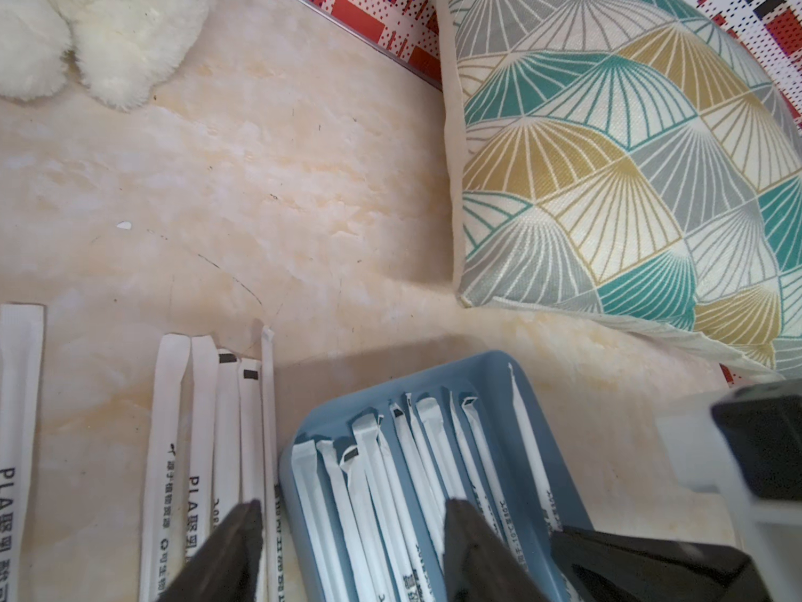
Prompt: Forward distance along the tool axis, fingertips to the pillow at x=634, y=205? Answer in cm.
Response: Approximately 17.1 cm.

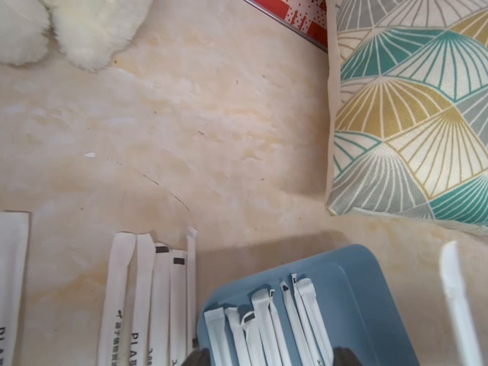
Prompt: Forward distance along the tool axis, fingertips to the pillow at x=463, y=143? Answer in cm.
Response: Approximately 16.4 cm.

